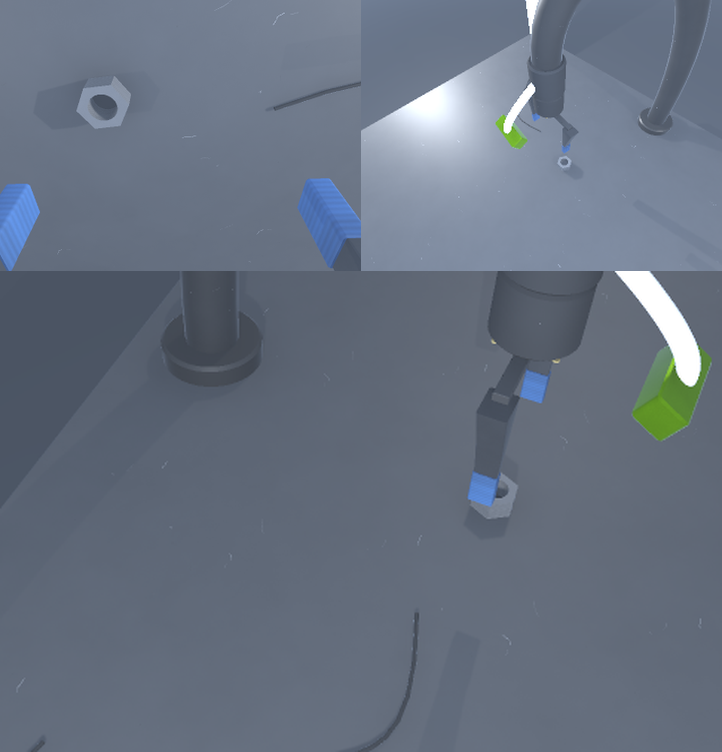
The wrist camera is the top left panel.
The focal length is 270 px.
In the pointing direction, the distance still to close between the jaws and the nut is 0.098 m.
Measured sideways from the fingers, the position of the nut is 0.049 m to the left.
